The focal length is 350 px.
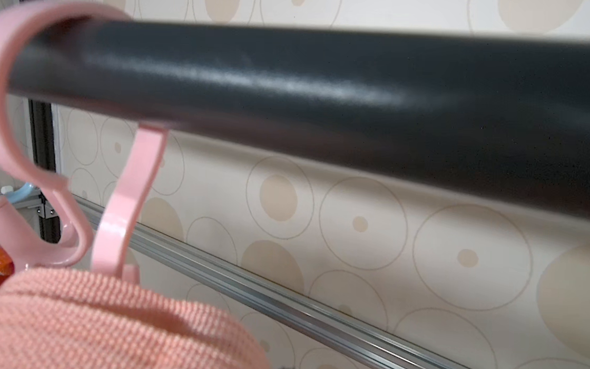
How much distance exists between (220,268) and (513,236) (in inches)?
14.24

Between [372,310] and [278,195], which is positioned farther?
[278,195]

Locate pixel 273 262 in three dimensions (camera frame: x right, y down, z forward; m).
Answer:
(-0.030, 0.101, 0.484)

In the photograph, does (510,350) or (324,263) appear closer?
(510,350)

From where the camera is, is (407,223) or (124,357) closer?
(124,357)

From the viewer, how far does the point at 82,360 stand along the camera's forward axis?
0.061m

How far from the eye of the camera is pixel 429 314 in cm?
39.4

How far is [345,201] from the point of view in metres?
0.414

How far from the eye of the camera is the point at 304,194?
439mm

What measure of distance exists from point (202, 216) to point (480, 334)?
38.2cm

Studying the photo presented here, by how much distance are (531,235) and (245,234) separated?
1.075 feet

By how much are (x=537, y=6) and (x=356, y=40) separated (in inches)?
13.06

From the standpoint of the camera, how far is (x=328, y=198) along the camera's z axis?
0.424 m

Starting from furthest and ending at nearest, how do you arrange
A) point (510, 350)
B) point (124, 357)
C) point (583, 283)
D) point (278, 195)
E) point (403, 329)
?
point (278, 195) > point (403, 329) > point (510, 350) > point (583, 283) > point (124, 357)

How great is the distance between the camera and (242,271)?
506 mm

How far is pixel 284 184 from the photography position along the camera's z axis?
0.451 m

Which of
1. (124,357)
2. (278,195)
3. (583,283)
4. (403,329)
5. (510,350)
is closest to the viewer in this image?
(124,357)

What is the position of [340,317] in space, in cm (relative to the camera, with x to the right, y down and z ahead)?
(5.5, 15.2, 43.8)

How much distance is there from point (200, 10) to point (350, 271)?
36.8 cm

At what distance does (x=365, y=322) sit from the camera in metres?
0.434

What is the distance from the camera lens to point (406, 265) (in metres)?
0.394

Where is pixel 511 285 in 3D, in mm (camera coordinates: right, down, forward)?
(205, 90, 350)

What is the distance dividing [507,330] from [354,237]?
169 mm
